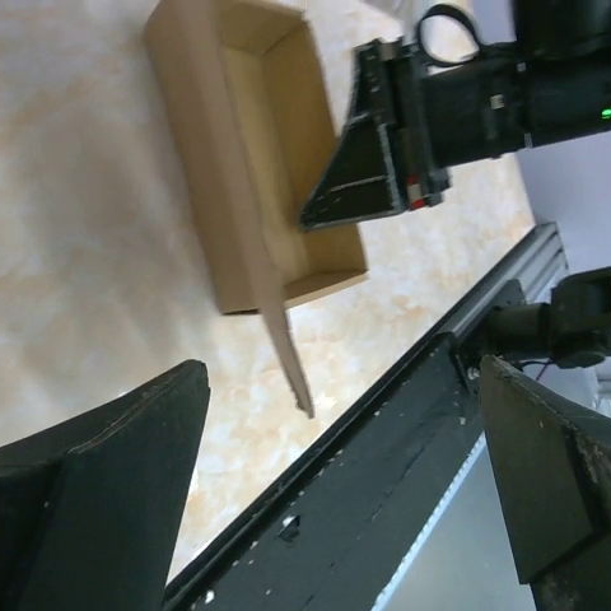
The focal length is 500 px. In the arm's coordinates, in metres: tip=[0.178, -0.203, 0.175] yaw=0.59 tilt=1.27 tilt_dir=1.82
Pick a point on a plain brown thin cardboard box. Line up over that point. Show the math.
Plain brown thin cardboard box: at (267, 54)
Going straight down, the gripper lands at: (115, 395)
Error right in the image ≈ 0.072 m
Error up in the image ≈ 0.244 m
Image right, in the arm's axes = (cos(yaw), sin(yaw)) = (cos(0.59), sin(0.59)) = (0.831, 0.556)
Image up, in the arm's axes = (-sin(yaw), cos(yaw)) = (-0.556, 0.831)
Move = error right × image right + error up × image up = 0.072 × (0.831, 0.556) + 0.244 × (-0.556, 0.831) = (-0.076, 0.243) m
Goal = tip + move = (0.178, -0.203) + (-0.076, 0.243) = (0.102, 0.040) m
Length of the move = √((-0.076)² + 0.243²) = 0.255 m
Lined up to begin with (within 0.02 m)? 0.255 ≥ 0.02, so no
